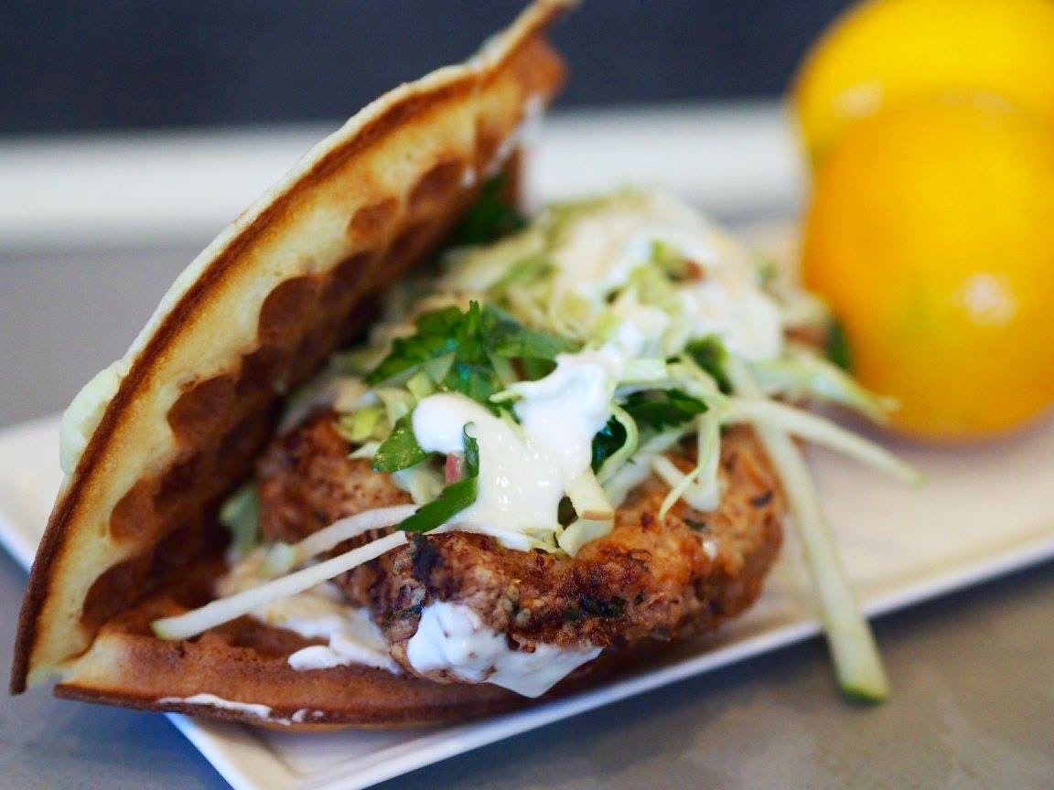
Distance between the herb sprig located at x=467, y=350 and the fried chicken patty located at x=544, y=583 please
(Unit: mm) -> It comes to 50 mm.
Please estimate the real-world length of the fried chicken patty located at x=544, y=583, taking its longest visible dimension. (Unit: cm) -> Probably 8.8 cm.
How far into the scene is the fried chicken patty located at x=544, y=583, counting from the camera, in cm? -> The depth is 26.6 cm.
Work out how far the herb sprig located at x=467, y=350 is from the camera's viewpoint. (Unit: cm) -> It's about 29.4 cm away.
